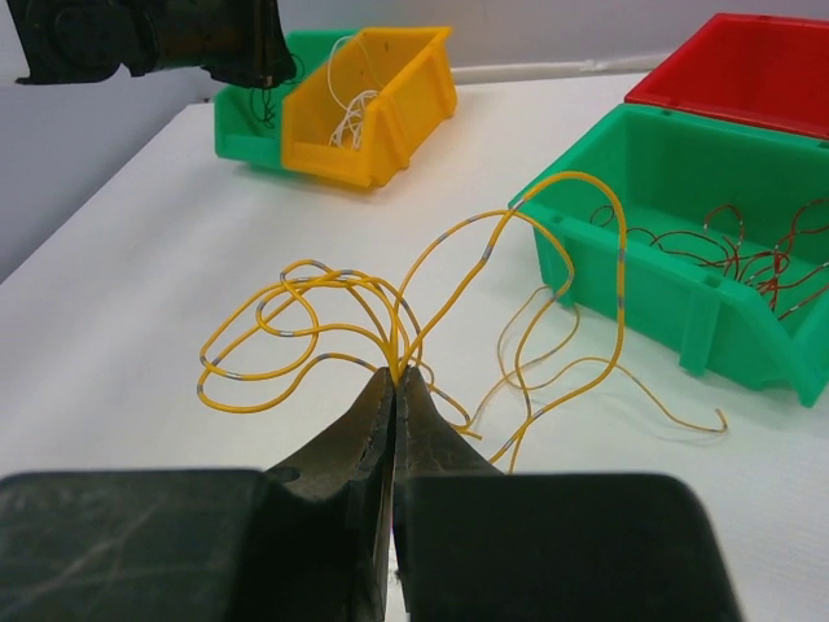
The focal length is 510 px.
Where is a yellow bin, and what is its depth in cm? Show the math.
Location: (372, 80)
Opposite edges: (284, 110), (455, 106)
Apparent size = √((455 - 284)² + (110 - 106)²) = 171 px
Actual size ≈ 17.5 cm
Distance = focal length · actual size / apparent size = 510 · 17.5 / 171 = 52.2 cm
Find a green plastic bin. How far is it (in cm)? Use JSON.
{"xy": [675, 165], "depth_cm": 33.3}
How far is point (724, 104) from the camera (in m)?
0.389
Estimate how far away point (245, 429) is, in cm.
36.7
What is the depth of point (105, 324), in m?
0.499
